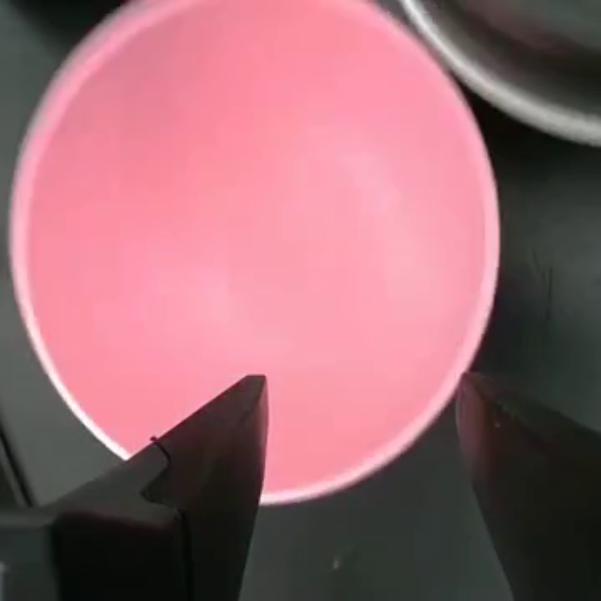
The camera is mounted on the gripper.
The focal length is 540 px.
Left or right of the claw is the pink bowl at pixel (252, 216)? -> My answer: left.
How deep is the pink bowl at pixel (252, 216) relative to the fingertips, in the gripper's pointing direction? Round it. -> The pink bowl at pixel (252, 216) is 12 centimeters ahead.
